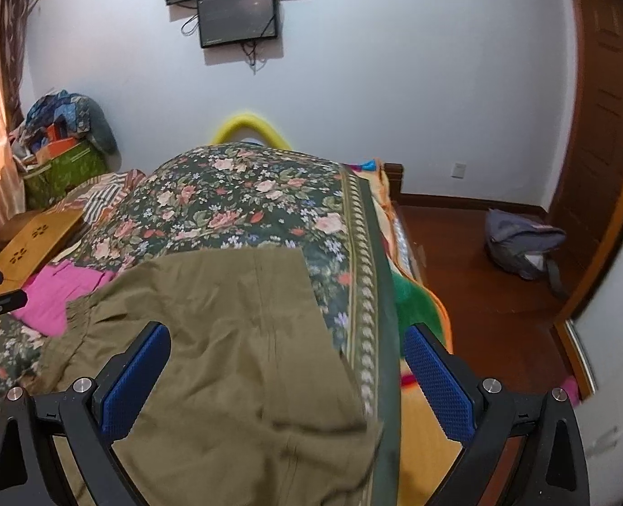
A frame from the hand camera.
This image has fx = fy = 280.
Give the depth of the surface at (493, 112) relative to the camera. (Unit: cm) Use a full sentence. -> The distance from the camera to the surface at (493, 112) is 127.4 cm.
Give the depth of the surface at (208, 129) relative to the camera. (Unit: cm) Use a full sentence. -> The distance from the camera to the surface at (208, 129) is 139.9 cm.
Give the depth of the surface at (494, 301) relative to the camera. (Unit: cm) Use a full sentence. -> The distance from the camera to the surface at (494, 301) is 103.5 cm.
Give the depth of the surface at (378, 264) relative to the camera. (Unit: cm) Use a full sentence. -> The distance from the camera to the surface at (378, 264) is 41.0 cm.
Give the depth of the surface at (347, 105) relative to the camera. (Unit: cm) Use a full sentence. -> The distance from the camera to the surface at (347, 105) is 133.4 cm.
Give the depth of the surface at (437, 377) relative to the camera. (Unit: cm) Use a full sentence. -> The distance from the camera to the surface at (437, 377) is 9.0 cm.
